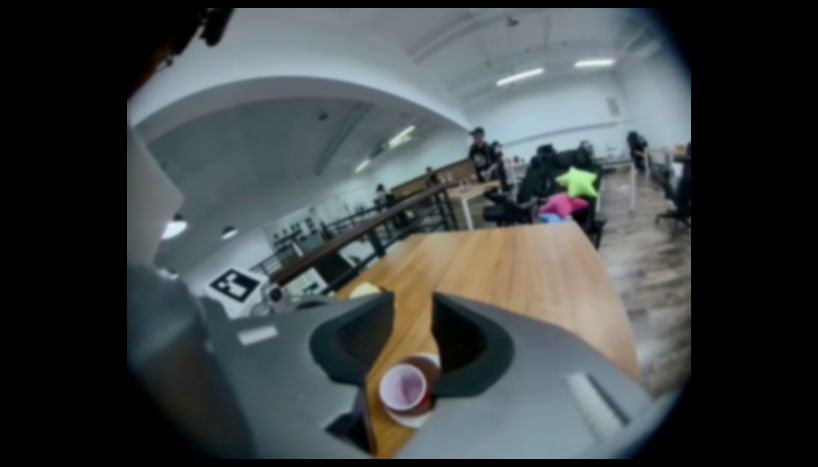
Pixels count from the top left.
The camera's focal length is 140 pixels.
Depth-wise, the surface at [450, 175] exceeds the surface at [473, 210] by 1.64m.
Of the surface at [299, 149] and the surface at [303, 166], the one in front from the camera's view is the surface at [299, 149].
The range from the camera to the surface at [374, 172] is 6.03m.
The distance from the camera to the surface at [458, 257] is 0.58m.
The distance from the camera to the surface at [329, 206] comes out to 5.73m.
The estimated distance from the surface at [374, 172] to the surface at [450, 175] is 3.44m.
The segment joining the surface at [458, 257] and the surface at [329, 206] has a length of 6.52m.
